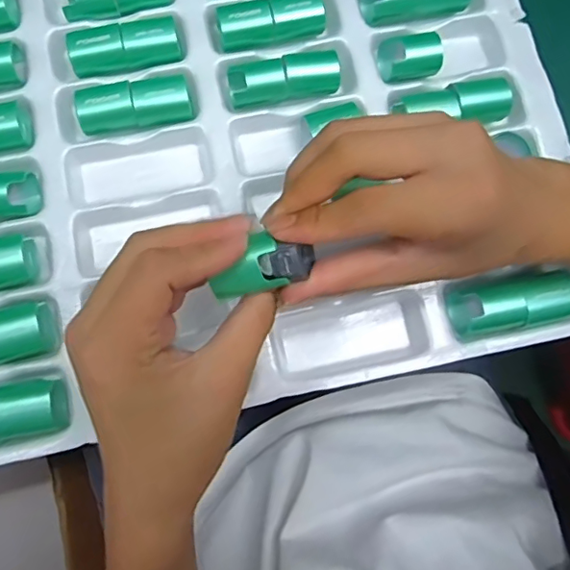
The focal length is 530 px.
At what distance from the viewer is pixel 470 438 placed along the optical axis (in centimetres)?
45.1

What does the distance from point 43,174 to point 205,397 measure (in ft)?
0.612

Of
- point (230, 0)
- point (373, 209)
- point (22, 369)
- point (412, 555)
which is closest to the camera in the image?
point (373, 209)

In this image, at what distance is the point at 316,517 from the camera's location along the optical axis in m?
0.399

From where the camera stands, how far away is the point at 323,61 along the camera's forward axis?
33.3 cm

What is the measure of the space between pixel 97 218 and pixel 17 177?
5.4 cm

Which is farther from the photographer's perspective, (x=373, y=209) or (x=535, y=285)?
(x=535, y=285)

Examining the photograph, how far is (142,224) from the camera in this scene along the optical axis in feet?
1.123

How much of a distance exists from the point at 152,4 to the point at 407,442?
371 mm

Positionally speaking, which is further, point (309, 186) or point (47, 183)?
point (47, 183)

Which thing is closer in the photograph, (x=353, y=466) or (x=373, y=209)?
(x=373, y=209)

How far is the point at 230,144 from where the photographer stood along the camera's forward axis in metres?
0.335

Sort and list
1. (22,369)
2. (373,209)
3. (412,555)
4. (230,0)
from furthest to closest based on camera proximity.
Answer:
(412,555)
(230,0)
(22,369)
(373,209)

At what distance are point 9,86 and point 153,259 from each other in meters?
0.205

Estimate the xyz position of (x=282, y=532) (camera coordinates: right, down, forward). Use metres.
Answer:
(-0.005, 0.165, 0.398)

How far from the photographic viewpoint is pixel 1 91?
0.321 m

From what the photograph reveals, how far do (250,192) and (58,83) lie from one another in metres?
0.147

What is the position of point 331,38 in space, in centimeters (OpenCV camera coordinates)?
(3.1, -17.2, 35.0)

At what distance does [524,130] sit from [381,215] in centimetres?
19.9

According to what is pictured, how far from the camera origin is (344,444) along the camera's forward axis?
42.4 centimetres

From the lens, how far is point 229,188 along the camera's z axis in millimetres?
329

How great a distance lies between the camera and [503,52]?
0.359 meters

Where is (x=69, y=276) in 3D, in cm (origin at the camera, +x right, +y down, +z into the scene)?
(-13.2, -0.8, 31.8)
